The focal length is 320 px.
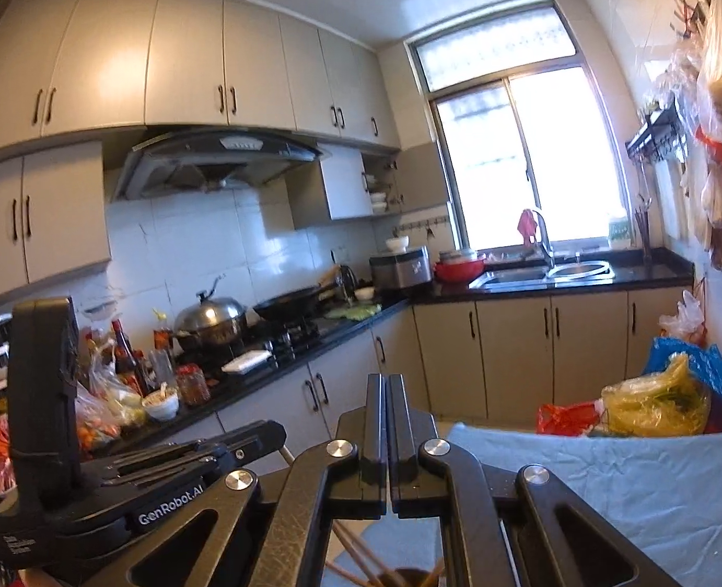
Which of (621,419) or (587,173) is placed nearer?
(621,419)

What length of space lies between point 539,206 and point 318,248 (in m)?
1.39

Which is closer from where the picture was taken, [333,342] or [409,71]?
[333,342]

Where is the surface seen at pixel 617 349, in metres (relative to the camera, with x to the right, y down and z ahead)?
(1.117, 0.241, 1.056)

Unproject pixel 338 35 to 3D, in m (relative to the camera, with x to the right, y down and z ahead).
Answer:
(-0.172, -1.689, 1.598)

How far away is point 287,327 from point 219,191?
0.77 meters

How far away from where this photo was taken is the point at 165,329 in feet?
3.28

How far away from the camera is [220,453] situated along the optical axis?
12.6 cm

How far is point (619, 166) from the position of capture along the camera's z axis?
4.170ft

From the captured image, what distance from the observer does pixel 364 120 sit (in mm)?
1752

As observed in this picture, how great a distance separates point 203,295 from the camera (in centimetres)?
112.4

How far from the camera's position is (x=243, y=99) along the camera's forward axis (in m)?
1.10

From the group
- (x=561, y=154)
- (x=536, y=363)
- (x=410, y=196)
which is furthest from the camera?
(x=410, y=196)

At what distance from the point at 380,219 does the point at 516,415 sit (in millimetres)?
1616

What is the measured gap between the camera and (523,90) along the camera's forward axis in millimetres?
1537

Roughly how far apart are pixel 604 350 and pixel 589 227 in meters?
0.84

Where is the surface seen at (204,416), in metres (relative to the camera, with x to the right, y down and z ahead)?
(-0.450, 0.345, 0.789)

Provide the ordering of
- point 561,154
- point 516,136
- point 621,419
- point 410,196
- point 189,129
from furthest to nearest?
point 410,196 → point 516,136 → point 561,154 → point 189,129 → point 621,419

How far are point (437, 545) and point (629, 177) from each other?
1.92 m

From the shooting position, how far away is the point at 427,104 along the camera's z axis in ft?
6.24

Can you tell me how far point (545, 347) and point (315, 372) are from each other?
102.3cm

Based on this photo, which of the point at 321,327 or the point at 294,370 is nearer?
the point at 294,370

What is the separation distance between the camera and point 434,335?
5.399ft
